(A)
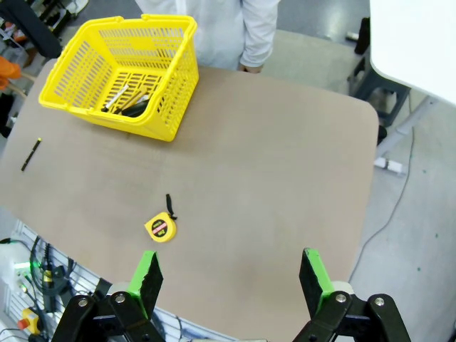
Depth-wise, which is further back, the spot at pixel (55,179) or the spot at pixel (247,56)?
The spot at pixel (247,56).
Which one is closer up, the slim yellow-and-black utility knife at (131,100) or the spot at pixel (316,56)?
The slim yellow-and-black utility knife at (131,100) is nearer.
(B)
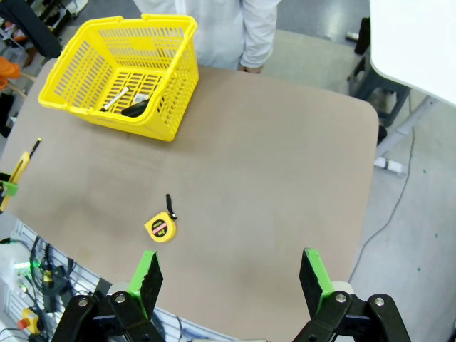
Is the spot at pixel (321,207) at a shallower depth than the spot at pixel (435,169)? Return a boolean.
true
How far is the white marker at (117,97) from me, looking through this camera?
The white marker at (117,97) sits about 63.8 centimeters away.
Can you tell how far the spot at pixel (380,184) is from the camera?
Approximately 134.7 centimeters.
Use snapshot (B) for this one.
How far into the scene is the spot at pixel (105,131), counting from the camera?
It's roughly 64.4 centimeters from the lens.
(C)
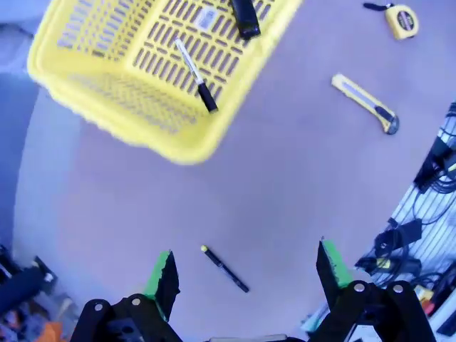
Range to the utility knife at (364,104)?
Looks like 36.6 centimeters.
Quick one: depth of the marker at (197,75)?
It's about 37.4 centimeters away.
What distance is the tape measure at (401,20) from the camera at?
30.7 centimeters or so.
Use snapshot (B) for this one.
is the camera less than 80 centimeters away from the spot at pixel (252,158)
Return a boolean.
true
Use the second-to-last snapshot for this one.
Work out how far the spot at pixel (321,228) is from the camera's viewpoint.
50.3 centimeters.
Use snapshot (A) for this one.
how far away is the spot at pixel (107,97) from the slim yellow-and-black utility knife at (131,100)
About 9.5 centimeters apart.
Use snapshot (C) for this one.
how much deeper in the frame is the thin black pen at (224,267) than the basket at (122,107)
The thin black pen at (224,267) is farther by 20.6 centimeters.
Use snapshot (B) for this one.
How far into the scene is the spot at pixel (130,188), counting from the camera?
It's roughly 59.0 centimeters from the lens.
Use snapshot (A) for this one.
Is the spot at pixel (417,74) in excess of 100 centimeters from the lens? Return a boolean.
false
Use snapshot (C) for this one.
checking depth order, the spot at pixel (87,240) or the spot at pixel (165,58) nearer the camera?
The spot at pixel (165,58) is nearer.
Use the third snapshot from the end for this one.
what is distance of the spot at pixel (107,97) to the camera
Approximately 66.4 centimeters.
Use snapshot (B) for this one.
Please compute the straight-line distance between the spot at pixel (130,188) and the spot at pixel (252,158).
About 29.8 centimeters, straight-line.
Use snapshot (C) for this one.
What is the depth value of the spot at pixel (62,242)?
51.1 centimeters, roughly.
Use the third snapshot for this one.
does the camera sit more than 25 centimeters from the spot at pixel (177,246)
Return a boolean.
true
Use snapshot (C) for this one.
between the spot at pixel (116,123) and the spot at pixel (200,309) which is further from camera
My answer is the spot at pixel (200,309).
